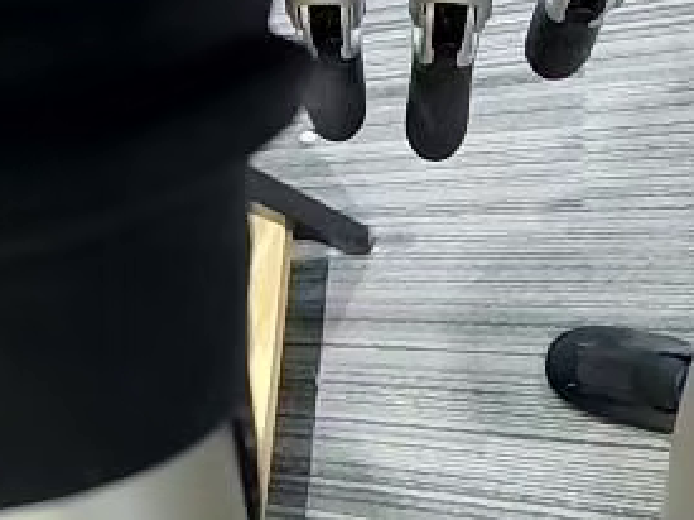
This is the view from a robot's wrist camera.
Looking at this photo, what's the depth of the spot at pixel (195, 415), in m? 0.063 m
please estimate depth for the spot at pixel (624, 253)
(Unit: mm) 554 mm
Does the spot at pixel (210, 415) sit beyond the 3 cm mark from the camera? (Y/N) Y
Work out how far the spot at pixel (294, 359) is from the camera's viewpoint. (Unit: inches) 26.6 in
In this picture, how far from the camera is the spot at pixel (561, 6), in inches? 5.6 in
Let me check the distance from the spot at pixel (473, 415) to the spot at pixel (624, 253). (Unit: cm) 16.7 cm
